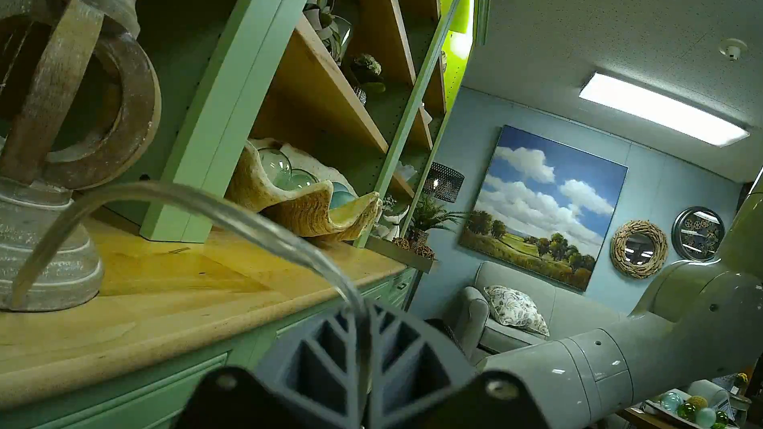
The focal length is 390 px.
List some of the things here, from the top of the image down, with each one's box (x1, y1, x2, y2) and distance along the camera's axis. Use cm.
- landscape painting: [460, 126, 627, 291], 369.3 cm
- glass ball: [257, 148, 292, 189], 78.7 cm
- glass ball: [286, 169, 318, 191], 85.5 cm
- green potted plant: [402, 192, 467, 259], 313.4 cm
- round wicker mirror: [611, 220, 668, 279], 351.5 cm
- gray sofa: [453, 262, 625, 363], 341.1 cm
- floral throw pillow: [483, 285, 549, 337], 280.6 cm

